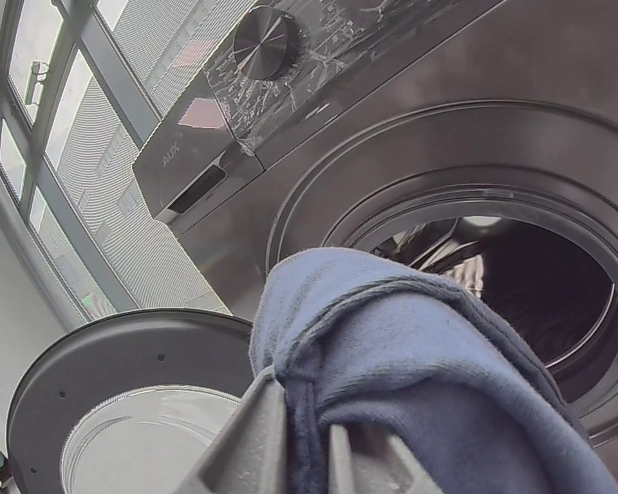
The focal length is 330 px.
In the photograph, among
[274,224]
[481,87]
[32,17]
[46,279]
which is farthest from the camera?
[46,279]

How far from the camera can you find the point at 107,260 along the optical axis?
236.1 centimetres

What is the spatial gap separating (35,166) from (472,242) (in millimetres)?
2994

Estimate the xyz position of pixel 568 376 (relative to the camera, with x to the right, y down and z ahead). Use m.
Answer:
(0.298, 0.161, 0.325)

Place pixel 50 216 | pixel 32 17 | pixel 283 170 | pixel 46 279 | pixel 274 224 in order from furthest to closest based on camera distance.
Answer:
pixel 46 279 → pixel 50 216 → pixel 32 17 → pixel 274 224 → pixel 283 170

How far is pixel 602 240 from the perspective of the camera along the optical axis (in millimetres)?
204

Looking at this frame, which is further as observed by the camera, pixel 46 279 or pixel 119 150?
pixel 46 279

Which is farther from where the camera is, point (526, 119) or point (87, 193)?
point (87, 193)

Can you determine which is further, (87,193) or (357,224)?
(87,193)

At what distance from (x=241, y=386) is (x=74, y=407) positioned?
0.193 meters

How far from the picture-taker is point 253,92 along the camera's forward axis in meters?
0.258

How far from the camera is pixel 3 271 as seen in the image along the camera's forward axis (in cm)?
273.6

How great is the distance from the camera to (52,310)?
3023mm

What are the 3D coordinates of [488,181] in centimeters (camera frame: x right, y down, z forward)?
(13.4, -4.6, 22.8)

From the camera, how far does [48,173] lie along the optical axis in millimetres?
2174

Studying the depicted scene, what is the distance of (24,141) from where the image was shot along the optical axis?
207.8cm

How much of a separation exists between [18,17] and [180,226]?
8.465ft

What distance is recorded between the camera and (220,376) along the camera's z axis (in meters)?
0.366

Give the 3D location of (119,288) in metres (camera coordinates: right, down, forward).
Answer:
(-1.447, 0.355, 2.374)

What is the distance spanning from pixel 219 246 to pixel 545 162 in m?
0.344

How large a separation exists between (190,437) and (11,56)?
3.035 metres

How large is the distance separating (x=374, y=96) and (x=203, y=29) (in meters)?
1.190

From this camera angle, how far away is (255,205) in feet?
1.101
